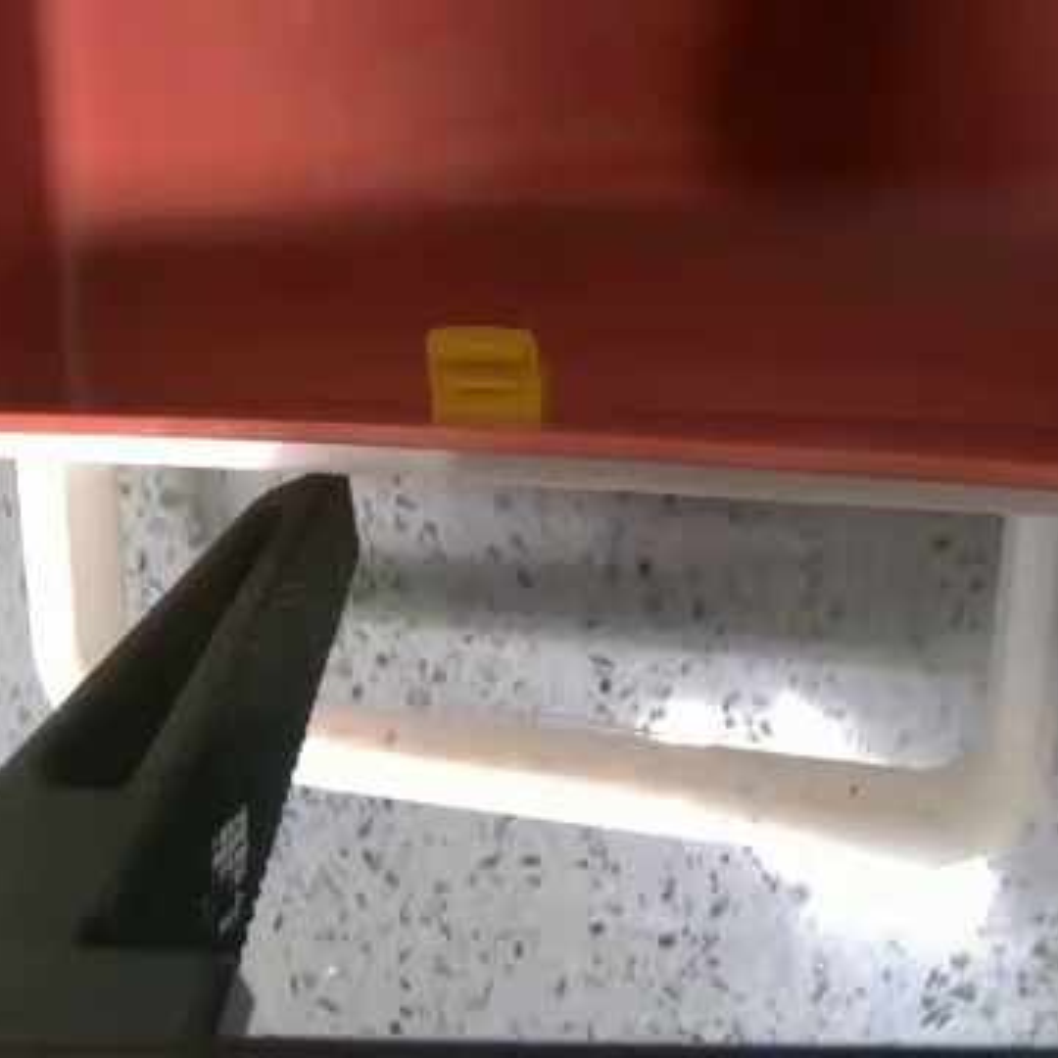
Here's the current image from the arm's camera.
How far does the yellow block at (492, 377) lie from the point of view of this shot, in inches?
4.6 inches
